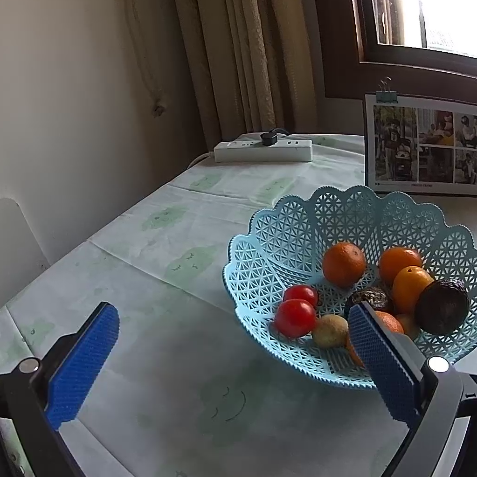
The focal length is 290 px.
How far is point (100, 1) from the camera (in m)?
0.515
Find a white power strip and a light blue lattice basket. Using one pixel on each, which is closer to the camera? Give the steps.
White power strip: at (286, 149), depth ~ 50.1 cm
Light blue lattice basket: at (281, 250), depth ~ 26.5 cm
Comparison: 26.5 < 50.1
Answer: light blue lattice basket
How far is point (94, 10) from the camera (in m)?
0.517
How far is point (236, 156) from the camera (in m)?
0.534
